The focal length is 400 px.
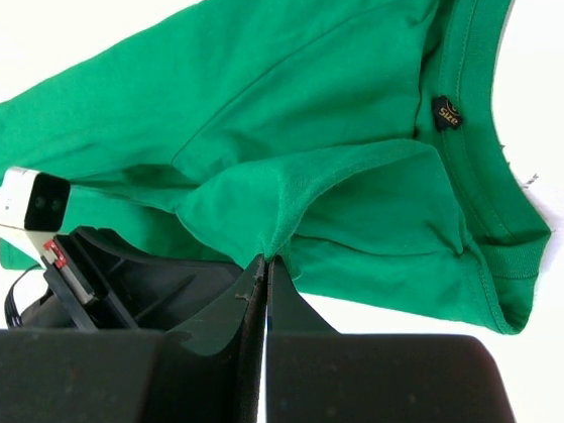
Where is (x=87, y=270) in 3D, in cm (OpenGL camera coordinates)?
(-13.2, -4.0, -26.7)

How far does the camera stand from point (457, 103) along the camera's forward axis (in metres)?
0.204

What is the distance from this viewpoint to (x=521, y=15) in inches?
7.26

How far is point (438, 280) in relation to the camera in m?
0.214

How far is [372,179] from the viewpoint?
22.5 centimetres

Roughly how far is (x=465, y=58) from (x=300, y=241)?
142 millimetres

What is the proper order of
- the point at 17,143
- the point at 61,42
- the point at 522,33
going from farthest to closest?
the point at 17,143
the point at 61,42
the point at 522,33

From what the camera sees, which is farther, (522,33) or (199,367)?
(522,33)

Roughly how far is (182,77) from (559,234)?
26.3 centimetres

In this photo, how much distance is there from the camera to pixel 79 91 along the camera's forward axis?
372mm

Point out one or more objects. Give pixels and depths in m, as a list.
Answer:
- green t-shirt (286, 125): 0.258 m

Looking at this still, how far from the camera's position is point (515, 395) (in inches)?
8.83

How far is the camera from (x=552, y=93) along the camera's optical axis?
0.184m

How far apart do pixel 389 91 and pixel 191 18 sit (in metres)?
0.158

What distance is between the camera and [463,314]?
0.213 metres

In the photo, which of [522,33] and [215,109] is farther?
[215,109]

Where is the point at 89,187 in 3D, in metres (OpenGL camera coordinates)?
(-0.184, 0.023, -0.377)

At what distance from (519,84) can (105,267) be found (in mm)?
273
